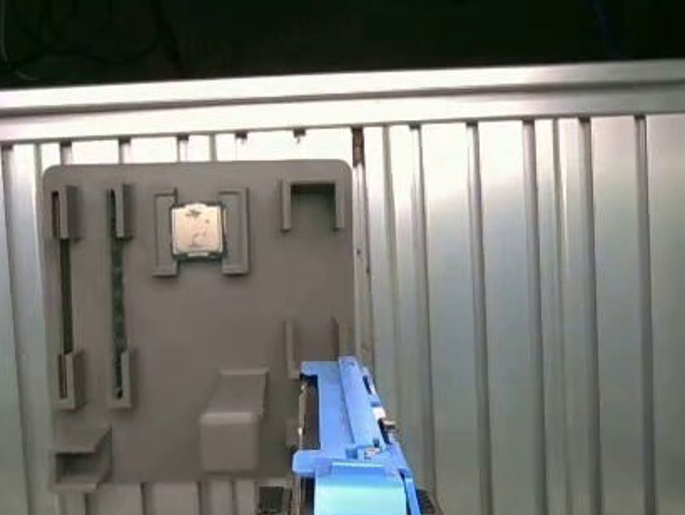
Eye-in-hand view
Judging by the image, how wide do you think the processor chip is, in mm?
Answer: The width across the processor chip works out to 34 millimetres.
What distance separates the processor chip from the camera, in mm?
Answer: In this image, the depth of the processor chip is roughly 433 millimetres.
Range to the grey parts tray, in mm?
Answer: The z-distance from the camera to the grey parts tray is 449 millimetres.
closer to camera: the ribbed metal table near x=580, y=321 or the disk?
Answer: Between the ribbed metal table and the disk, the one that comes first in depth is the disk.
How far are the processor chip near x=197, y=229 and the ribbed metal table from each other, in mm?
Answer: Taking depth into account, the processor chip and the ribbed metal table are 274 millimetres apart.
